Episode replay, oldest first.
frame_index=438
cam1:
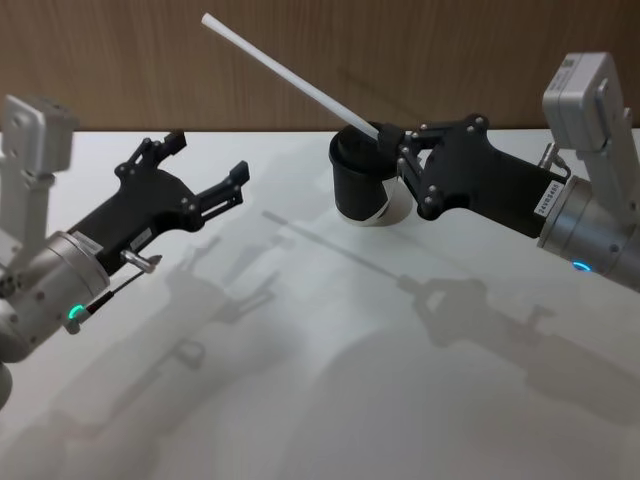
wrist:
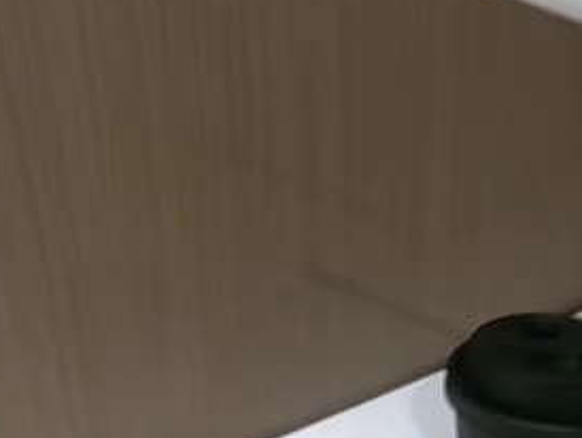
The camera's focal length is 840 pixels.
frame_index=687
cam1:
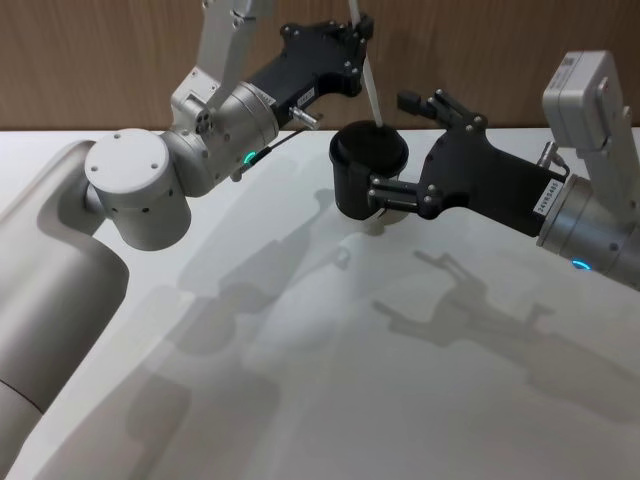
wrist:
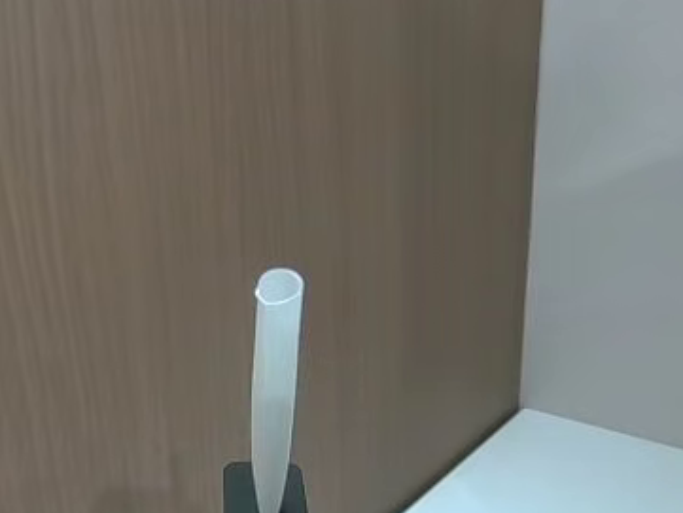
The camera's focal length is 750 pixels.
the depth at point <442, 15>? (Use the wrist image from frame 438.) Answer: roughly 440 millimeters
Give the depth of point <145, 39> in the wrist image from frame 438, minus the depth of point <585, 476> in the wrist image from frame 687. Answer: -305 millimeters
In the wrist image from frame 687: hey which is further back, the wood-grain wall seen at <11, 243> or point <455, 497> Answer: point <455, 497>
